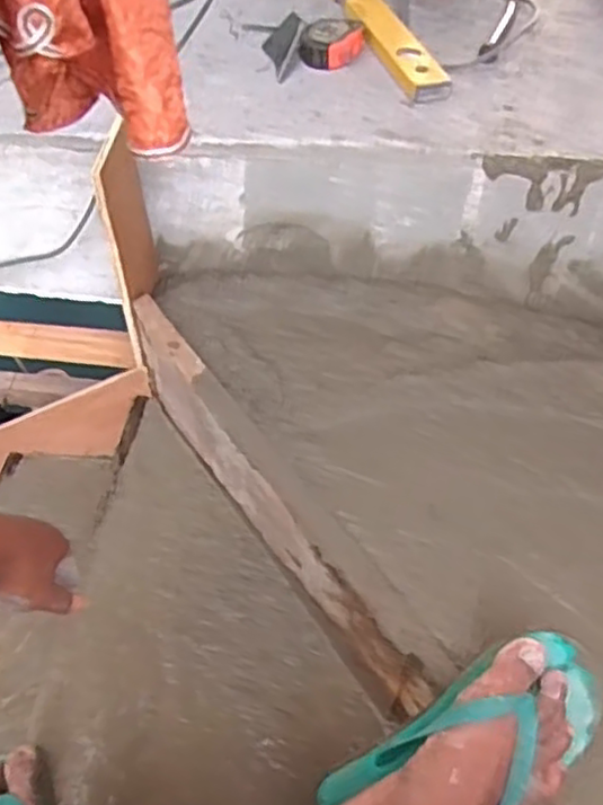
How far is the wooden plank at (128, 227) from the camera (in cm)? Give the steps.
Edge pixels: (99, 153), (144, 363)
Real size ≈ 28.1 cm
Size in pixels = √((144 − 99)² + (363 − 153)²) = 215 px
Focal length ≈ 770 px
Depth = focal length × real size / size in pixels = 770 × 28.1 / 215 = 100.6 cm
